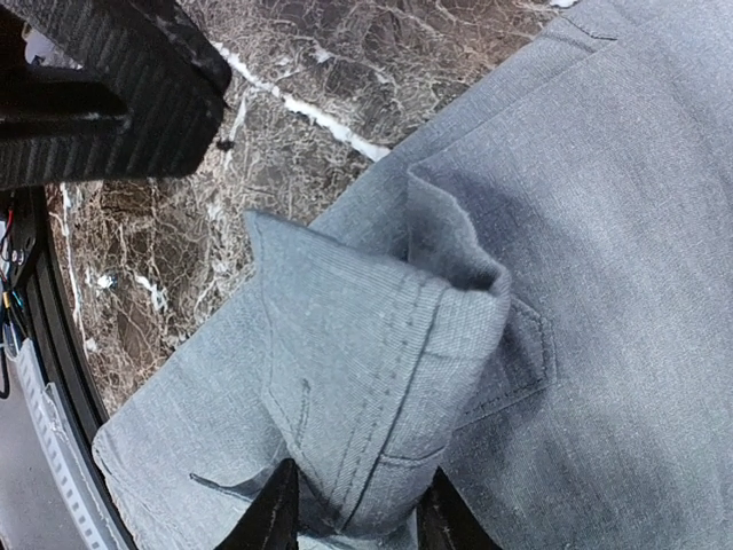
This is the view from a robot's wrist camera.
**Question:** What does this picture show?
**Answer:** A grey garment with stitched seams lies on a brown marble-patterned surface with white veins, with part of it bunched up between dark gripper fingers and another dark ribbed object at the upper left.

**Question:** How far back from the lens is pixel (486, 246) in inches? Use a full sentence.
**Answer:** In this image, the depth of pixel (486, 246) is roughly 4.4 inches.

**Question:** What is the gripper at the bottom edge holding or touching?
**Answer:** A fold of grey fabric

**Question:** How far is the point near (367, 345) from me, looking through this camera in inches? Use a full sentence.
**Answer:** The camera sees the point near (367, 345) at a depth of 2.5 inches.

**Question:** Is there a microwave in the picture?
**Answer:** No, there isn't.

